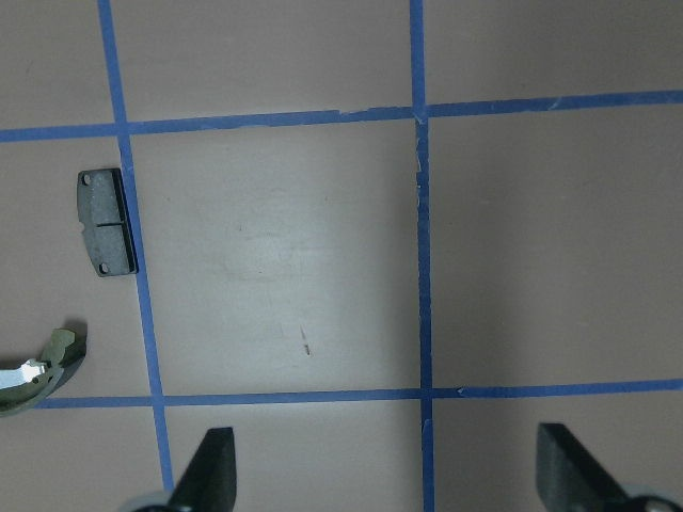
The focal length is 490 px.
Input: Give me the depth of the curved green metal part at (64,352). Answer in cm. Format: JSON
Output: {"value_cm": 41.2}
